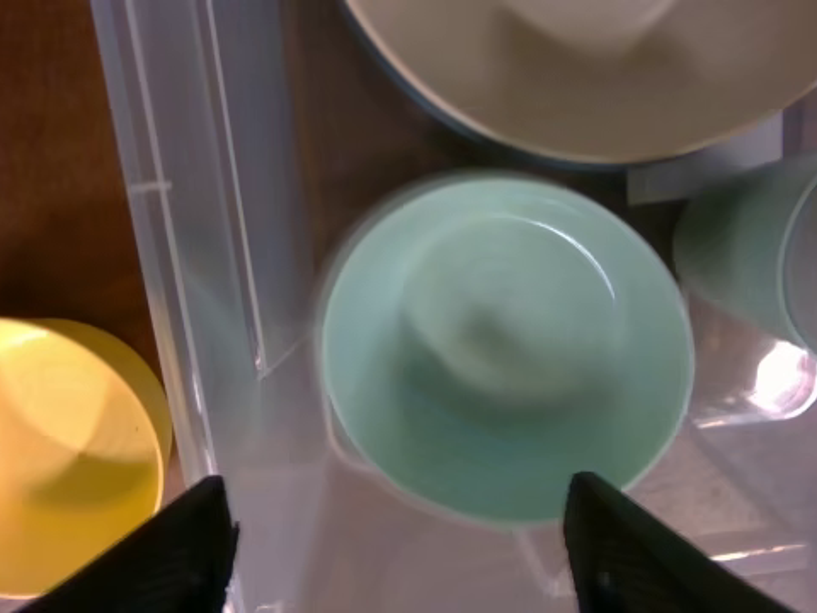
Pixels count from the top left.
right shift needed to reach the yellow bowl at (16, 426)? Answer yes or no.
No
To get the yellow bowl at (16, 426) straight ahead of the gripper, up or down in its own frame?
It's down in the gripper's frame.
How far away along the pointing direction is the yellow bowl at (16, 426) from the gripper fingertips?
Estimated 0.13 m.
